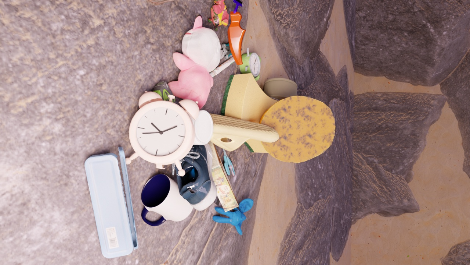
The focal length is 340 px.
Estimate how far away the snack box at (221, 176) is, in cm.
90.6
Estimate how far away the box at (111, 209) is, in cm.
67.1
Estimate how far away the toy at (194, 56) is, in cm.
85.7
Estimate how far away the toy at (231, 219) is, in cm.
104.4
